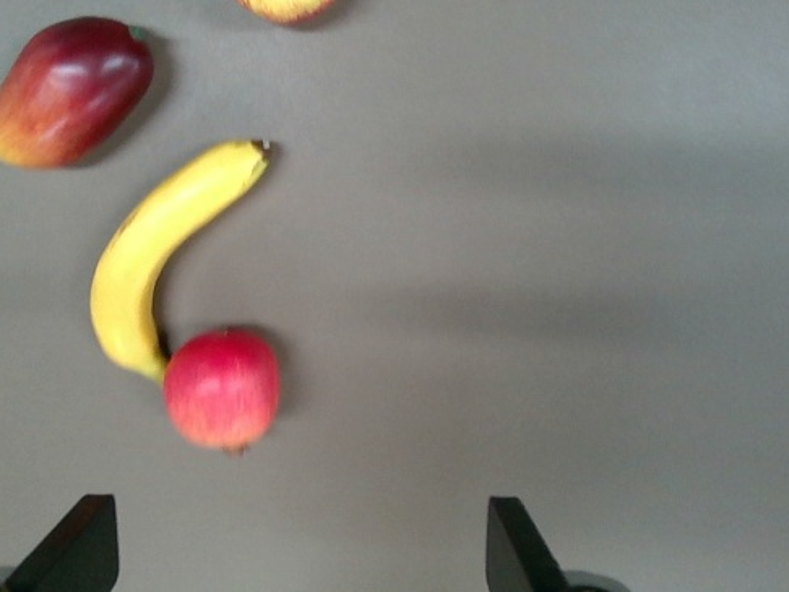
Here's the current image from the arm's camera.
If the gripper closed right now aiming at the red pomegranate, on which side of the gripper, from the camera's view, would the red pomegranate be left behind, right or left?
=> Left
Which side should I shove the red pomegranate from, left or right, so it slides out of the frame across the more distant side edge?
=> Left
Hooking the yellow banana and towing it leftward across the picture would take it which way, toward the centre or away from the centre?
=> Away from the centre
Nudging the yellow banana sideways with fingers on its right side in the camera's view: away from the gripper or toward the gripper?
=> Away from the gripper
